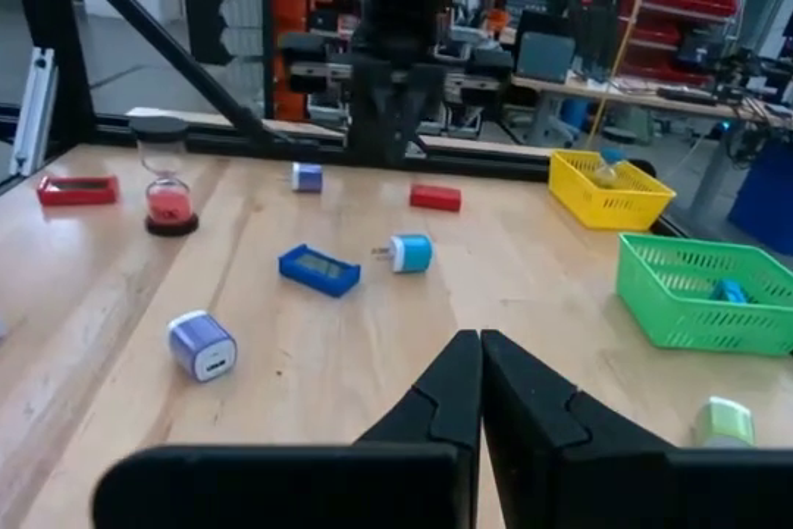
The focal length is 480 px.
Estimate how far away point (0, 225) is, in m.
0.41
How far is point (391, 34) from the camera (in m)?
0.37
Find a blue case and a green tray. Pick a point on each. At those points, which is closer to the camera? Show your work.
Blue case: pixel (313, 269), depth ~ 40.0 cm
Green tray: pixel (671, 269), depth ~ 46.9 cm
Compare the depths: 40.0 < 46.9
Answer: blue case
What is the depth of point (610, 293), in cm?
46.7
